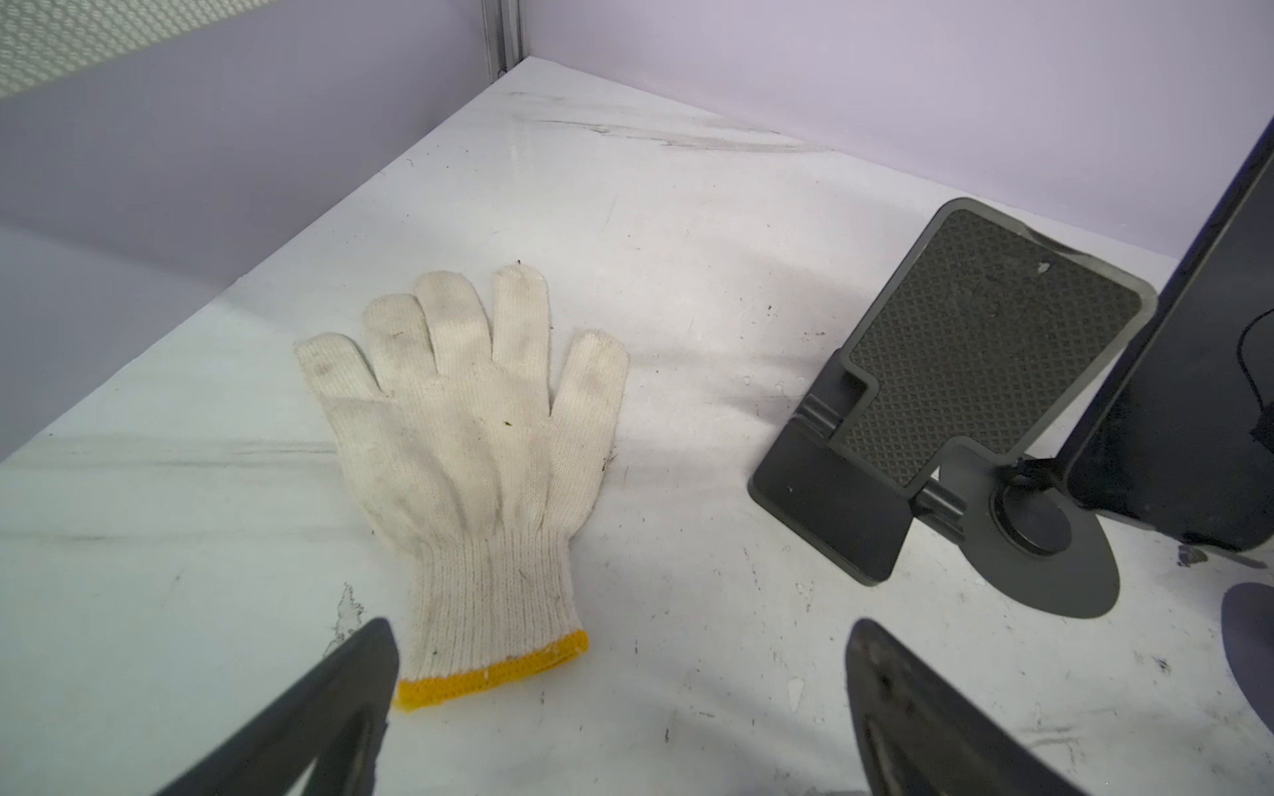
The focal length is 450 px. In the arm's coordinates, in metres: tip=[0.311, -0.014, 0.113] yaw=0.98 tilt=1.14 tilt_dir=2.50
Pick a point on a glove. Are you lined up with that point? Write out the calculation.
Glove: at (468, 439)
Going straight down, the gripper lands at: (602, 697)
Error right in the picture ≈ -0.066 m
Error up in the picture ≈ 0.095 m
Picture right, in the arm's axes = (cos(yaw), sin(yaw)) = (cos(0.98), sin(0.98)) = (0.557, 0.830)
Picture up, in the arm's axes = (-sin(yaw), cos(yaw)) = (-0.830, 0.557)
Move = error right · picture right + error up · picture up = -0.066 · (0.557, 0.830) + 0.095 · (-0.830, 0.557) = (-0.116, -0.002) m
Target = tip + move = (0.311, -0.014) + (-0.116, -0.002) = (0.195, -0.016) m
Length of the move = √((-0.116)² + (-0.002)²) = 0.116 m
Lined up (within 0.02 m)? 0.116 ≥ 0.02, so no
